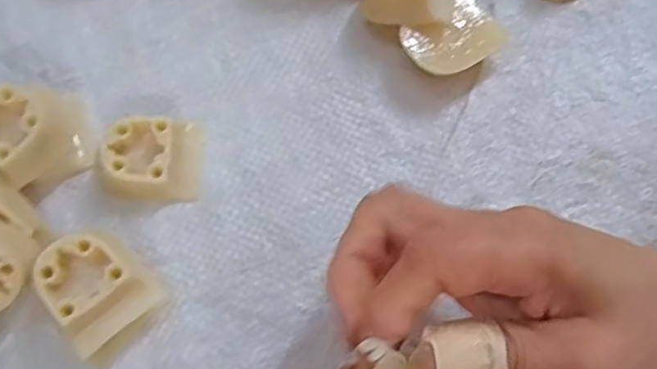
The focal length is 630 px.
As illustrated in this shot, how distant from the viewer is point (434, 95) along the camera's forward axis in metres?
0.30

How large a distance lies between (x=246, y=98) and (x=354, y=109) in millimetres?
51

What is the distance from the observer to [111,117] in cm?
29.7

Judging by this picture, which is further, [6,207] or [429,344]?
[6,207]

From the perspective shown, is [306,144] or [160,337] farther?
[306,144]

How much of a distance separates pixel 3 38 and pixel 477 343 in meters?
0.26

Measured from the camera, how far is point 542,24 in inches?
12.09

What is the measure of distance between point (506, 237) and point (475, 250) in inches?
0.39

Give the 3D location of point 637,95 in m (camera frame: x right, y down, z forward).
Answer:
(0.150, -0.043, 0.294)

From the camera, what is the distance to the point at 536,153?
0.940ft

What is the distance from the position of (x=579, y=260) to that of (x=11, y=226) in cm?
21.4

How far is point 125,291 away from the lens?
249 millimetres

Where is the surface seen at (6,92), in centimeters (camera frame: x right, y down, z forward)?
(-13.3, -3.8, 26.9)

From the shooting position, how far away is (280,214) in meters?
0.28

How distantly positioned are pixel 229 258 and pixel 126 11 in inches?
5.27

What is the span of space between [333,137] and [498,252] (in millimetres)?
134

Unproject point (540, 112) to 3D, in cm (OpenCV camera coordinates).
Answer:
(10.1, -3.5, 29.4)

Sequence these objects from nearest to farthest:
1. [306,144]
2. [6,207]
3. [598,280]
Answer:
[598,280] → [6,207] → [306,144]

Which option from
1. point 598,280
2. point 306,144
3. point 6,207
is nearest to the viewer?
point 598,280

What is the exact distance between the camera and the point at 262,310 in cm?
26.9

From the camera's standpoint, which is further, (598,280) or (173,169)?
(173,169)

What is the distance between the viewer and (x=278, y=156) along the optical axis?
11.47 inches

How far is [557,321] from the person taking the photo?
179mm
